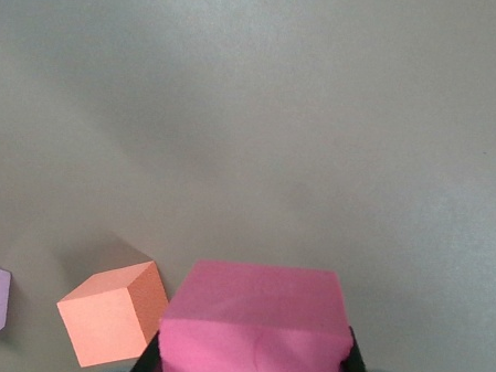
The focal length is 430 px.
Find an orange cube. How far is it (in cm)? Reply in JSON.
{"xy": [111, 314], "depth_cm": 33.7}
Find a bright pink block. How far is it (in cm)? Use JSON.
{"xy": [255, 341], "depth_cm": 12.6}
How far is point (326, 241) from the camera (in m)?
0.378
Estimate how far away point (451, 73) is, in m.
0.341
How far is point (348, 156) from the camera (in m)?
0.360
